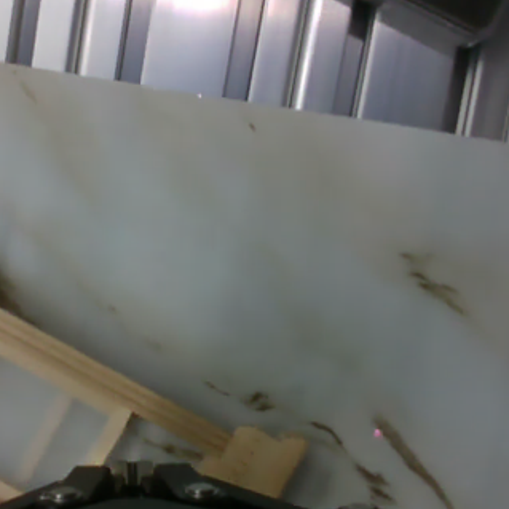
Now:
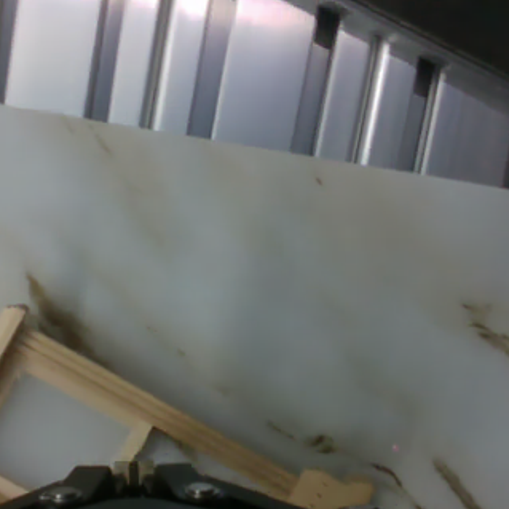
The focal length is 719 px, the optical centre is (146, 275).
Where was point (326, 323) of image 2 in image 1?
[262, 275]
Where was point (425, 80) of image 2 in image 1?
[361, 21]
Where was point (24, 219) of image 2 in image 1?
out of view
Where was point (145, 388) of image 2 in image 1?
[75, 347]
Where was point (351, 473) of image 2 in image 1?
[291, 432]
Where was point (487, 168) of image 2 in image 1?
[425, 111]
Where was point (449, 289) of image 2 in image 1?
[388, 239]
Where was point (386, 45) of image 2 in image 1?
out of view
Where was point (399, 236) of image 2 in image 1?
[336, 184]
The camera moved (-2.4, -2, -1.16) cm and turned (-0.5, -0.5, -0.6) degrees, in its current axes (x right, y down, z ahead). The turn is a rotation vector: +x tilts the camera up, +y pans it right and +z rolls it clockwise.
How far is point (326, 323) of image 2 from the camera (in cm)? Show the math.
In image 1: (262, 275)
Lens distortion: small
Corrected for the turn = (262, 275) rotated by (0.5, 0.5, 0.6) degrees = (268, 270)
Disparity in x = 268 − 326 = -58 px
Pixels from centre = 268 − 146 = 122 px
Depth = (focal length × move right − pixels from centre × move ahead) ÷ disparity = (719 × (-2.4) − 122 × (-1.16)) ÷ (-58) = (-1725.6 − (-141.52)) ÷ (-58) = -1584.08 ÷ (-58) = 27.3 cm
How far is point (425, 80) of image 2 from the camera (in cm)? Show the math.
In image 1: (361, 21)
Lens distortion: small
Corrected for the turn = (361, 21) rotated by (0.5, 0.5, 0.6) degrees = (371, 16)
Disparity in y = 16 − 80 = -64 px
Pixels from centre = 16 − 275 = -259 px
Depth = (focal length × move down − pixels from centre × move ahead) ÷ disparity = (719 × (-2) − (-259) × (-1.16)) ÷ (-64) = (-1438 − 300.44) ÷ (-64) = -1738.44 ÷ (-64) = 27.2 cm
